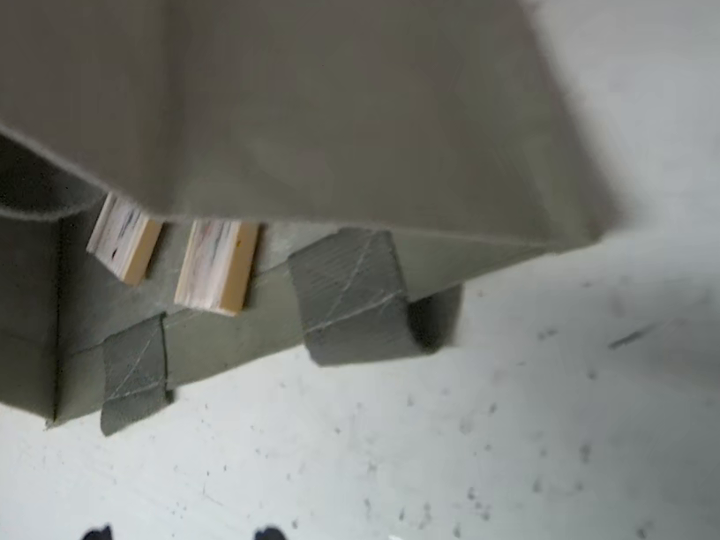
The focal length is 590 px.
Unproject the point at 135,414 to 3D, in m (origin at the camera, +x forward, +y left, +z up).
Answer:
(0.245, 0.096, -0.059)

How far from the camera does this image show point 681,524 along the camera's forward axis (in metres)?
0.16

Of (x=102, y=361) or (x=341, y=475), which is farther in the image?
(x=102, y=361)

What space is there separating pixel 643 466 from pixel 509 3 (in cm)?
12.5

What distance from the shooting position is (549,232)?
175mm

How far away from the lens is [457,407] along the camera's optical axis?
7.35 inches

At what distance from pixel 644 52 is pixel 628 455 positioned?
96 millimetres

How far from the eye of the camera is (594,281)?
0.581 feet

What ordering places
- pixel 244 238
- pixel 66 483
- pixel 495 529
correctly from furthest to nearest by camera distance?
pixel 66 483
pixel 244 238
pixel 495 529

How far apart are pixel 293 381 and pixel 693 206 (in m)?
0.12

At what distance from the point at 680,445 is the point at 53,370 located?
0.24 metres

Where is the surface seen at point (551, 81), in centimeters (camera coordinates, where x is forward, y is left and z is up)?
(19.1, -5.1, 5.1)

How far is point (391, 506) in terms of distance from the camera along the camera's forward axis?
0.19 meters

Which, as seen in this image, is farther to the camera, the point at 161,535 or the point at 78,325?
the point at 78,325

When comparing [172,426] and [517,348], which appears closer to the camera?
[517,348]

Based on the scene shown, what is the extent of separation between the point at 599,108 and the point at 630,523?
3.80 inches

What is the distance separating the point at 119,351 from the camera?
0.838 feet

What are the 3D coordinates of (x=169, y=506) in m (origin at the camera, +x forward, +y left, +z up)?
(0.230, 0.075, -0.087)

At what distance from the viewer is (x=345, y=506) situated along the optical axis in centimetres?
19.6

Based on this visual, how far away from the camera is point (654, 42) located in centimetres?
18.1

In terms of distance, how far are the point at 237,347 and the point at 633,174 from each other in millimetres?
133

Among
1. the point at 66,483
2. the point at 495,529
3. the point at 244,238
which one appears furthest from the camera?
the point at 66,483

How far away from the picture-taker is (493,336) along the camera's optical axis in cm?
18.6
